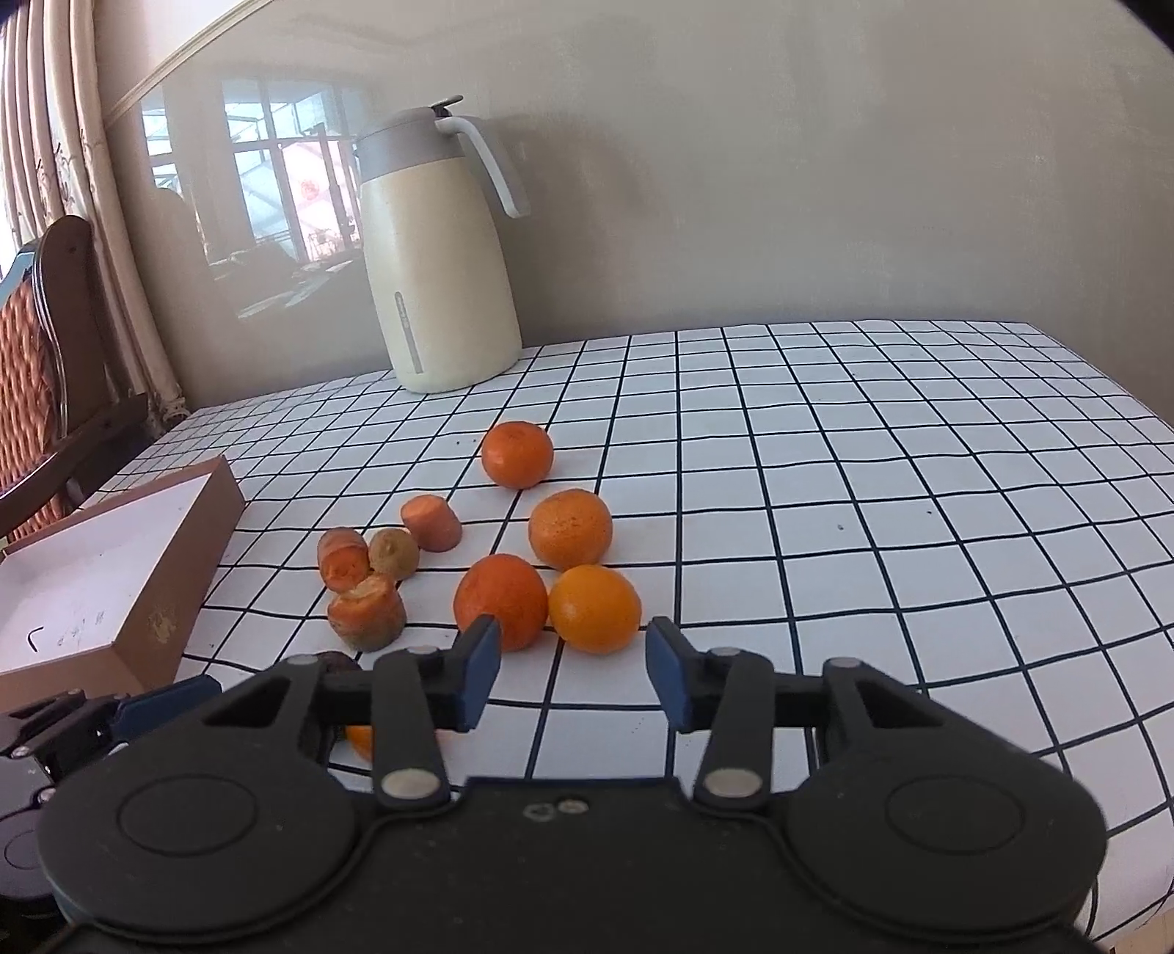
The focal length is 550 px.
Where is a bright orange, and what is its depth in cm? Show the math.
Pixel: (503, 588)
Edge pixels: (461, 579), (545, 621)
Apparent size = √((545 − 461)² + (621 − 579)²) = 94 px
True size ≈ 3.7 cm
Depth = focal length × true size ÷ apparent size = 550 × 3.7 ÷ 94 = 21.6 cm
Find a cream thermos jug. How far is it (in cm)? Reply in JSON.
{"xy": [438, 276], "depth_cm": 44.6}
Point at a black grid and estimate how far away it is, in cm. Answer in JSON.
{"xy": [947, 505], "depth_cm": 24.1}
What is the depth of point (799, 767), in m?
0.144
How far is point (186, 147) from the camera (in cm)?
50.2
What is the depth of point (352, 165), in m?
0.513
